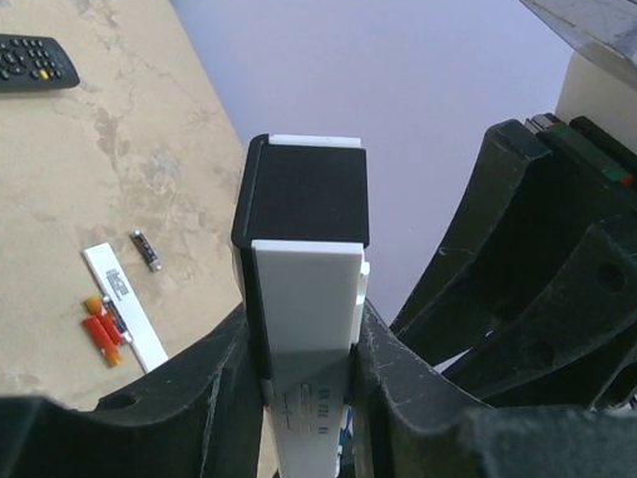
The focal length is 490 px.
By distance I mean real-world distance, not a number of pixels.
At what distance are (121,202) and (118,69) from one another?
186mm

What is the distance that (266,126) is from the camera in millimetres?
799

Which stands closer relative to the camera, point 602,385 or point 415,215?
point 602,385

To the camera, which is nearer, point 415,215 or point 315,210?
point 315,210

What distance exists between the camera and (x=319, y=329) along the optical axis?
100 mm

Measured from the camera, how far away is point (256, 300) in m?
0.093

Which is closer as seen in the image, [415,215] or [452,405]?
[452,405]

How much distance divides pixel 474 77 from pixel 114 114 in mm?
485

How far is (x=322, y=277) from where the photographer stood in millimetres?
86

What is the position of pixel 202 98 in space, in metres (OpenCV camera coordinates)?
(-0.170, -0.207, 0.719)

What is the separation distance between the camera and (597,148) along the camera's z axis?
0.460 ft

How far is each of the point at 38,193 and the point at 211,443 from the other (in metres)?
0.387

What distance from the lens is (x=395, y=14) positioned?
0.709m

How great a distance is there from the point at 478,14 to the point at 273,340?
0.705 meters

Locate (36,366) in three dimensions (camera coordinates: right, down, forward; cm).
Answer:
(-19.0, 8.6, 33.6)

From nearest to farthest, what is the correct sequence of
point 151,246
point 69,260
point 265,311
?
point 265,311
point 69,260
point 151,246

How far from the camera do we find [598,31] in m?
0.096

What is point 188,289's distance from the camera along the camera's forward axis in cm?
50.9

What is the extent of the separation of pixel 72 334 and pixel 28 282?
4.8 cm

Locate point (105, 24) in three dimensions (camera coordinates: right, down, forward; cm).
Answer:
(-25.1, -25.4, 57.6)

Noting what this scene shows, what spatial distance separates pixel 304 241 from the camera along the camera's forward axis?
0.266 feet

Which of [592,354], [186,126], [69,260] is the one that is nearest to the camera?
[592,354]

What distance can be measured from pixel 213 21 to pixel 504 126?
2.474 feet
